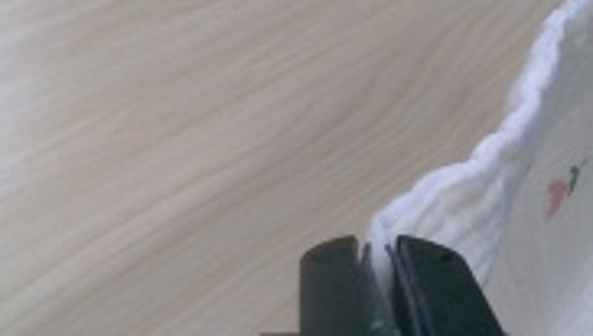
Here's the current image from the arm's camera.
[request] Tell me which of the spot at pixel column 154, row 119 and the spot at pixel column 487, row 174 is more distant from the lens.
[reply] spot at pixel column 154, row 119
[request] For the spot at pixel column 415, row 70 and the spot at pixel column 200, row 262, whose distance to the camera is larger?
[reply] spot at pixel column 415, row 70
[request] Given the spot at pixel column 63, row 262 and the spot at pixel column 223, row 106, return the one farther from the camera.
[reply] spot at pixel column 223, row 106
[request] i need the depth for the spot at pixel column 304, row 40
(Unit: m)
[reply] 0.465
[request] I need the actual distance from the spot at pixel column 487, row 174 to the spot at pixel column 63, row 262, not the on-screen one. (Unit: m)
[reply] 0.217
